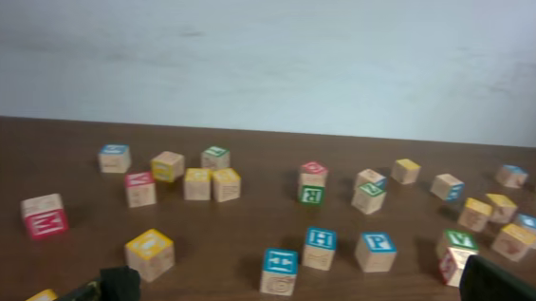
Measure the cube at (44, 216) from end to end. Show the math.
Actual size ~ 3.9 cm
Edges: (39, 198), (49, 234)
Apparent size = sqrt((49 - 39)**2 + (234 - 198)**2) = 37 px
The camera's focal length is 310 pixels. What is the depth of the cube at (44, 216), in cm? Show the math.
Depth = focal length * actual size / apparent size = 310 * 3.9 / 37 = 32.7 cm
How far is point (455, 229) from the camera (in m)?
0.429
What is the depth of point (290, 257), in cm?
29.8
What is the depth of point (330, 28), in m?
0.554
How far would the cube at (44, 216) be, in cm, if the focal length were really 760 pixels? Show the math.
Depth = focal length * actual size / apparent size = 760 * 3.9 / 37 = 80.1 cm
